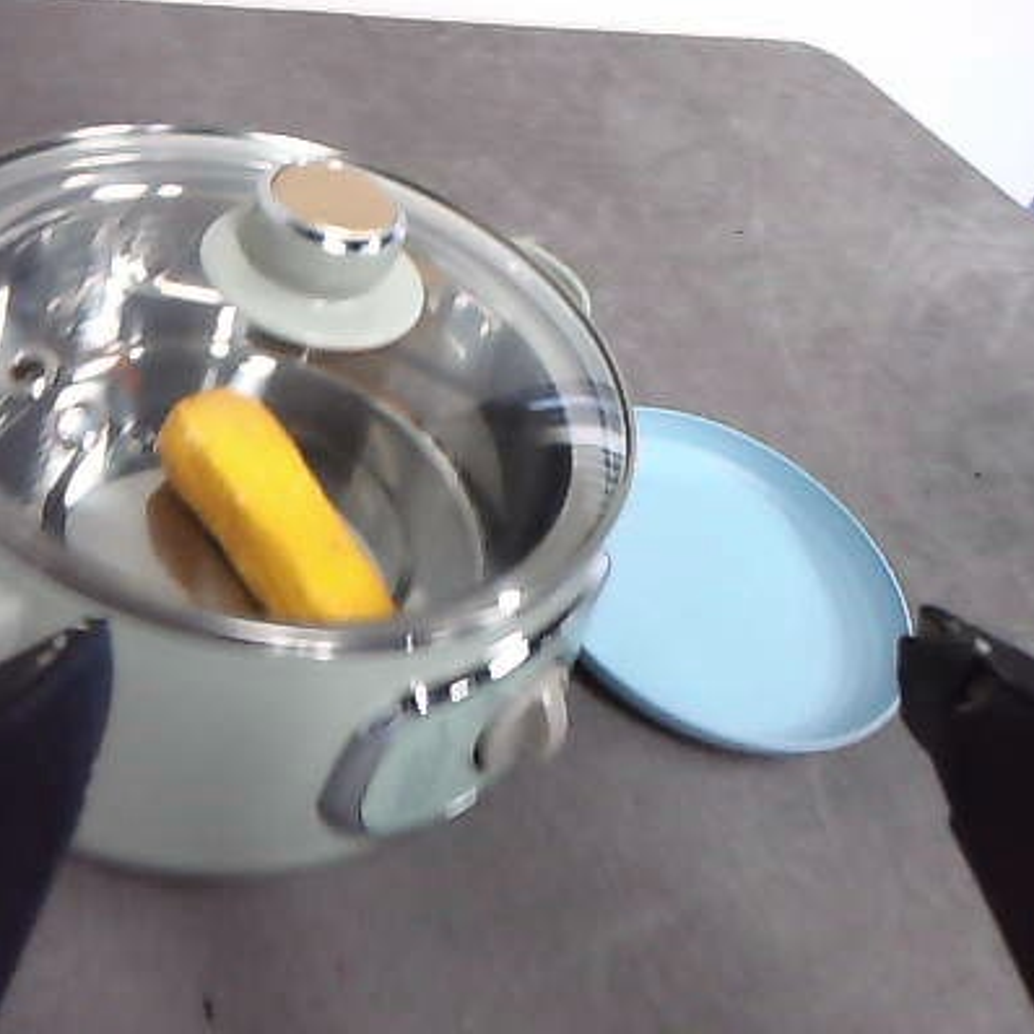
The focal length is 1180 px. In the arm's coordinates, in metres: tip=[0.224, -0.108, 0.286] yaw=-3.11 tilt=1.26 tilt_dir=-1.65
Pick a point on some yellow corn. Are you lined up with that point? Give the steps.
Yellow corn: pixel (274, 510)
Where the gripper would land if lowered straight down: below the picture
Error right in the picture ≈ -0.024 m
Error up in the picture ≈ 0.201 m
Picture right, in the arm's axes = (cos(yaw), sin(yaw)) = (cos(-3.11), sin(-3.11)) = (-1.000, -0.032)
Picture up, in the arm's axes = (-sin(yaw), cos(yaw)) = (0.032, -1.000)
Move = error right × picture right + error up × picture up = -0.024 × (-1.000, -0.032) + 0.201 × (0.032, -1.000) = (0.030, -0.200) m
New position = tip + move = (0.224, -0.108) + (0.030, -0.200) = (0.254, -0.308) m
Length of the move = √(0.030² + (-0.200)²) = 0.202 m
Lined up (within 0.02 m)? 0.202 ≥ 0.02, so no
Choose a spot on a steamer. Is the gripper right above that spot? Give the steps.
Steamer: pixel (237, 565)
Where the gripper would land if lowered straight down: below the picture
Error right in the picture ≈ -0.031 m
Error up in the picture ≈ 0.194 m
Picture right, in the arm's axes = (cos(yaw), sin(yaw)) = (cos(-3.11), sin(-3.11)) = (-1.000, -0.032)
Picture up, in the arm's axes = (-sin(yaw), cos(yaw)) = (0.032, -1.000)
Move = error right × picture right + error up × picture up = -0.031 × (-1.000, -0.032) + 0.194 × (0.032, -1.000) = (0.037, -0.193) m
New position = tip + move = (0.224, -0.108) + (0.037, -0.193) = (0.261, -0.301) m
Length of the move = √(0.037² + (-0.193)²) = 0.197 m
Lined up (within 0.02 m)? 0.197 ≥ 0.02, so no
